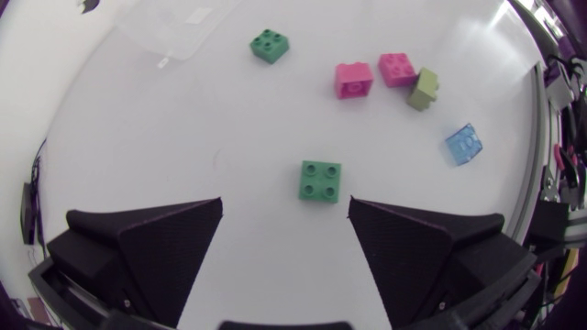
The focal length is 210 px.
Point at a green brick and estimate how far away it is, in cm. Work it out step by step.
Position in the image: (321, 173)
Edge pixels: (301, 179), (338, 183)
Size in the image = √((338 − 301)² + (183 − 179)²) = 37 px
Physical size ≈ 2.9 cm
Depth = focal length × physical size / size in the image = 210 × 2.9 / 37 = 16.5 cm
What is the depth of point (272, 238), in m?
0.171
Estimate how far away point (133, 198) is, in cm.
20.3
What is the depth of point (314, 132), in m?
0.191
